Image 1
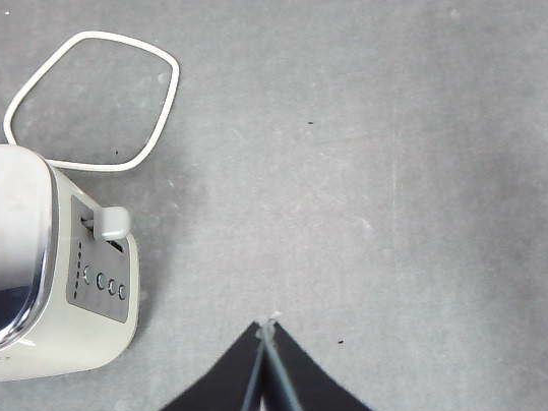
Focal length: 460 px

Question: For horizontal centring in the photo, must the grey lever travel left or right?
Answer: right

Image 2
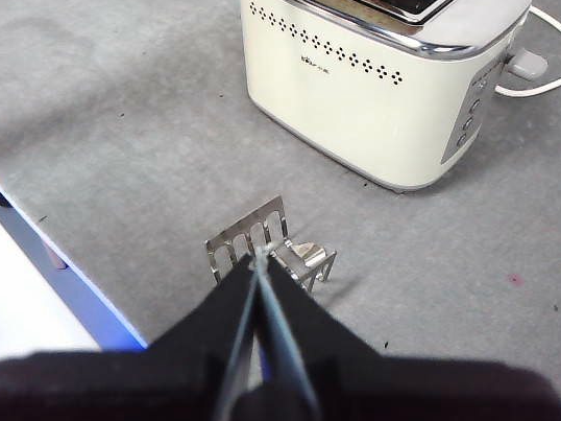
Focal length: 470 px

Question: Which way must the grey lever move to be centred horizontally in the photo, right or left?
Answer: left

